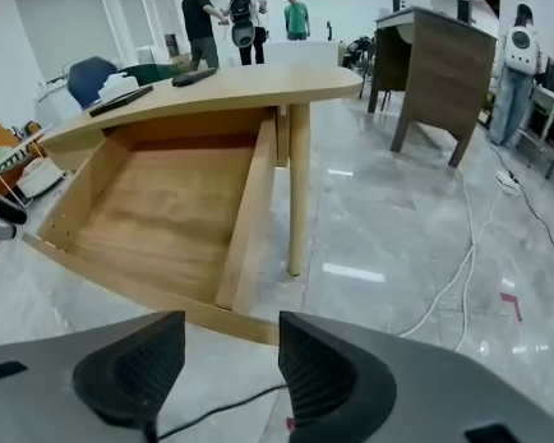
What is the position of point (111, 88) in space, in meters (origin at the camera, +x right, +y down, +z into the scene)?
(-0.450, -0.397, 0.350)

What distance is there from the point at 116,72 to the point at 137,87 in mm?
1310

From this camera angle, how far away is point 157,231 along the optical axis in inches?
9.12

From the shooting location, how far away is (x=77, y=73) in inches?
28.90

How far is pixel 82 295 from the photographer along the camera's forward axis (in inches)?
16.00

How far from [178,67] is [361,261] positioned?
4290 mm

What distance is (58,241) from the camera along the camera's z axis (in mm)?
186

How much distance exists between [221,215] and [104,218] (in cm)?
21.7

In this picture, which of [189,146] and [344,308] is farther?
[344,308]

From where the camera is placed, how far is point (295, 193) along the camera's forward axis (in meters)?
0.37

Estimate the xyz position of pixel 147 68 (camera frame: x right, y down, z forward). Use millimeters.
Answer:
(-1750, -2310, 1926)

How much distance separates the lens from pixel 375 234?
64.8 centimetres

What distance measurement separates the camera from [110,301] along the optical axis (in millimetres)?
417

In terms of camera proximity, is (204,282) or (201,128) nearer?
(204,282)

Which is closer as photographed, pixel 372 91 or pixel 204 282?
pixel 204 282

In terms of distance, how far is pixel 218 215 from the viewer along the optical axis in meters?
0.24

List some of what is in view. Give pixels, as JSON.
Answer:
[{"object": "cable", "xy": [221, 409]}]

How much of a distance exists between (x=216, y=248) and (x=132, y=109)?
0.28 meters
